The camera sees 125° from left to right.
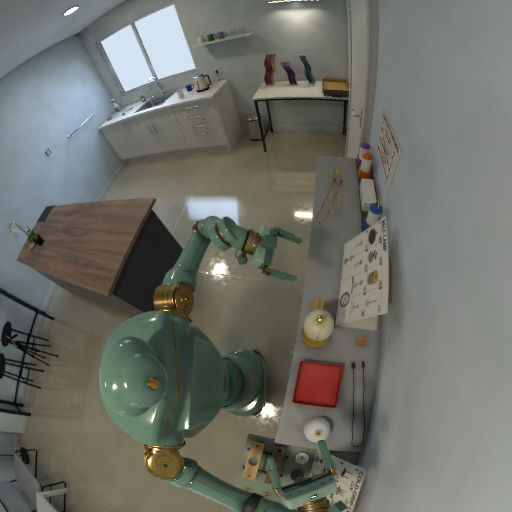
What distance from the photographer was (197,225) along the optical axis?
0.845m

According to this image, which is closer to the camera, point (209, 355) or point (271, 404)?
point (209, 355)

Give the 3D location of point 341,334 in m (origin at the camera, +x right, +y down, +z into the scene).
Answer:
(0.370, 0.339, 0.933)

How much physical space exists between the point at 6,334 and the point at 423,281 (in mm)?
3560

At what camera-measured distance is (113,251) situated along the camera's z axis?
1.267m

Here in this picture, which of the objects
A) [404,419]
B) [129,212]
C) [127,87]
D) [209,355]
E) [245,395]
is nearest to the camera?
[404,419]

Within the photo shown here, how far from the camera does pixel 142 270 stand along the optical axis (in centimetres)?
142.4

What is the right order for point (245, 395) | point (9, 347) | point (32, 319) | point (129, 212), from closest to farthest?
point (245, 395), point (129, 212), point (9, 347), point (32, 319)

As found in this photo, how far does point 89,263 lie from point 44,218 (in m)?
1.351

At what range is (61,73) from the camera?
176.4 centimetres

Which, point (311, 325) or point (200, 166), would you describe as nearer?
point (311, 325)

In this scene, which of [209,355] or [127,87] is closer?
[209,355]

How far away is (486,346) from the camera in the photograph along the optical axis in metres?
0.244

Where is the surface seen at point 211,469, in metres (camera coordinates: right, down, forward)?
(-0.339, 1.625, 1.246)

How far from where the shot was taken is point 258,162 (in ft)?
9.235

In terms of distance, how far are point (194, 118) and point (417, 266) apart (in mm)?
2965

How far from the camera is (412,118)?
2.002ft

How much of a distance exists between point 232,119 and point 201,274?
2205 mm

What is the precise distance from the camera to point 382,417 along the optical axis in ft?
2.043

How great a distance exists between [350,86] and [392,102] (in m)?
1.304

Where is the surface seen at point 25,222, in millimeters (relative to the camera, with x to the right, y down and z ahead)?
(-2923, -425, 1938)

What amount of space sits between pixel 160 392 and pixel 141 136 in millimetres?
3651

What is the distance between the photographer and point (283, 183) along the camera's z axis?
100.03 inches
